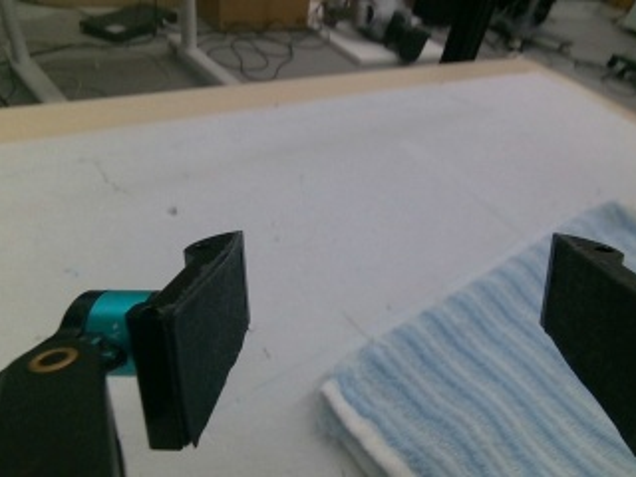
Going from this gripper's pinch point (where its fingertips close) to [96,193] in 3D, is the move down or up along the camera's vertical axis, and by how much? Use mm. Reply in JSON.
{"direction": "up", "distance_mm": 32}

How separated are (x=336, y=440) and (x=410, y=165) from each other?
21.1 centimetres

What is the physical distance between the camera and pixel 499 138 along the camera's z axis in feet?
1.24

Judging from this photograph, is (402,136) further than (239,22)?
No

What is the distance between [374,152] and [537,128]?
199mm

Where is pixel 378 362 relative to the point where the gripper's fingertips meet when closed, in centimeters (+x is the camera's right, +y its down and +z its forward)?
(0.8, 4.8, 7.9)

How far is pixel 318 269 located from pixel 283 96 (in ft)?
0.68

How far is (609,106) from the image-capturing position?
504 mm

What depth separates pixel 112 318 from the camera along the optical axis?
0.08 metres

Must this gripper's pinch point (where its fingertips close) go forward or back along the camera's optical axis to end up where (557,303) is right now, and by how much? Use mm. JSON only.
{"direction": "back", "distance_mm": 19}

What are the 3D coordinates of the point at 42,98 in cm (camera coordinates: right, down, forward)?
(-86.8, -44.4, 143.4)

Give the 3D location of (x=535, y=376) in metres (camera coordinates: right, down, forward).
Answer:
(0.104, 0.066, 0.197)

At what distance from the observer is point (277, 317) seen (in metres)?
0.20

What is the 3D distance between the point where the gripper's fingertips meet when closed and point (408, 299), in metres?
0.12

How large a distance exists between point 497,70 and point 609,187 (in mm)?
260

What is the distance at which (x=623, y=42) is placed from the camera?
11.193 ft

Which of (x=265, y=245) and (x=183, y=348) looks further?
(x=265, y=245)

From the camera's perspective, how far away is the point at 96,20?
1.96m

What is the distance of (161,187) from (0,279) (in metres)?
0.09

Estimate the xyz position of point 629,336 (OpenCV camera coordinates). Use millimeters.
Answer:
(53, 17, 69)

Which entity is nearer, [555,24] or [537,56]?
[537,56]

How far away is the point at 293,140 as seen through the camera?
31.9cm

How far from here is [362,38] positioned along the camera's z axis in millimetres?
2356

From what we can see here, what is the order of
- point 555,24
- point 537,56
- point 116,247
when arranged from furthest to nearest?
point 555,24, point 537,56, point 116,247

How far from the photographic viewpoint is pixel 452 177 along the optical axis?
316 millimetres

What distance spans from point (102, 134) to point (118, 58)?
1.79 metres

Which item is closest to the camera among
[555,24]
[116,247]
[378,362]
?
[378,362]
